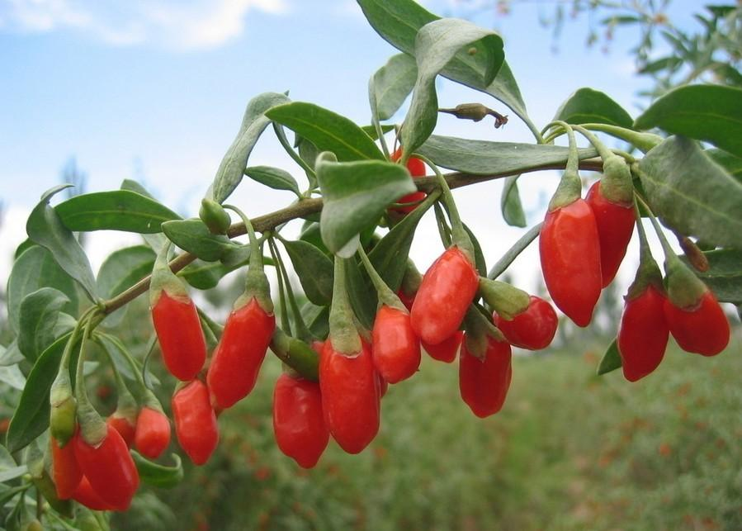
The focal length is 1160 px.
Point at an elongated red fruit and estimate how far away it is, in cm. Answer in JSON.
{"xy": [572, 260], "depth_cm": 16.9}
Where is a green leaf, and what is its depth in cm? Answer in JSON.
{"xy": [495, 156], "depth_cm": 18.9}
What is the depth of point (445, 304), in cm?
17.0
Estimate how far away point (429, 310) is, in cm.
17.0
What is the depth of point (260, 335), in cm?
18.5
